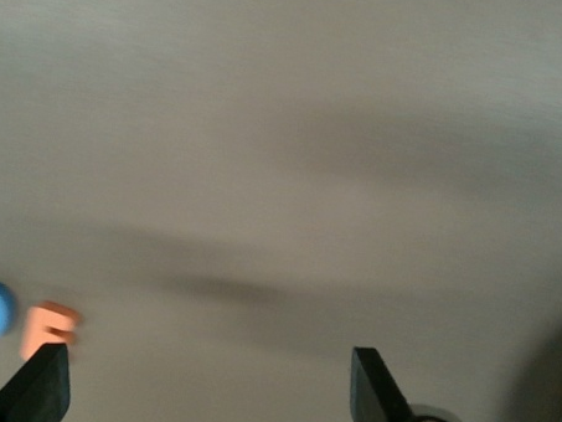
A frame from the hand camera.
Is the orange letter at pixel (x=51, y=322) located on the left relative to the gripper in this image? yes
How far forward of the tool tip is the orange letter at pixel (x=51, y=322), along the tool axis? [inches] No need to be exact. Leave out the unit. 3
